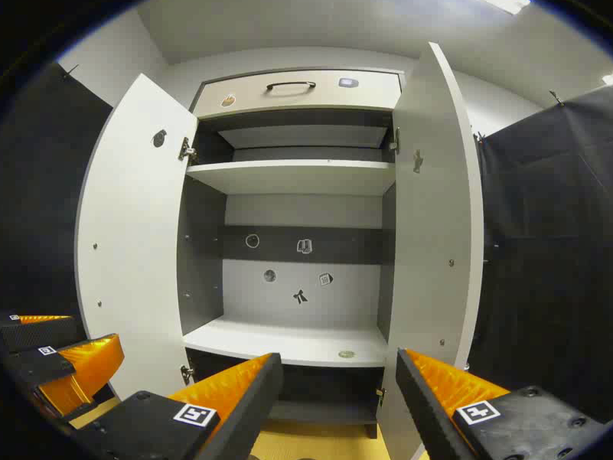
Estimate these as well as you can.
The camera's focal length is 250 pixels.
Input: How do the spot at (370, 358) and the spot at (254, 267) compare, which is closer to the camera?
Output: spot at (370, 358)
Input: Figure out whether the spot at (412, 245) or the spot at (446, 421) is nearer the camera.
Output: spot at (446, 421)
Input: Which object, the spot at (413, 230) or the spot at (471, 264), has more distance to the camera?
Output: spot at (413, 230)
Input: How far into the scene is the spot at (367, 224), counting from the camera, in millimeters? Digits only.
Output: 733
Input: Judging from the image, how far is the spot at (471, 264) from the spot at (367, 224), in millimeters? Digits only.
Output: 556
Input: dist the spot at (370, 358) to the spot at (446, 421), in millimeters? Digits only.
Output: 443
